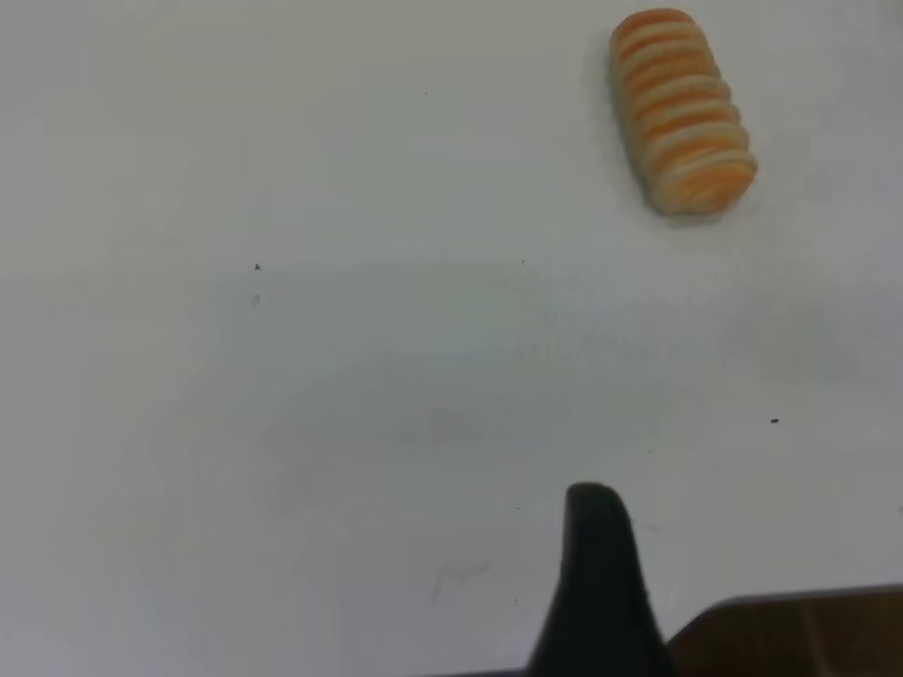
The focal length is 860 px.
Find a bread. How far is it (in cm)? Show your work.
Pixel: (682, 109)
Edge pixels: (622, 135), (729, 93)
Apparent span = sqrt((729 - 622)**2 + (135 - 93)**2) = 115 px
Physical span ~ 6.7 cm
Depth = focal length * physical span / apparent span = 860 * 6.7 / 115 = 50.1 cm
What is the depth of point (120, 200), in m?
0.518
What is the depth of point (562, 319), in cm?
48.5
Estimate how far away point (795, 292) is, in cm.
49.5
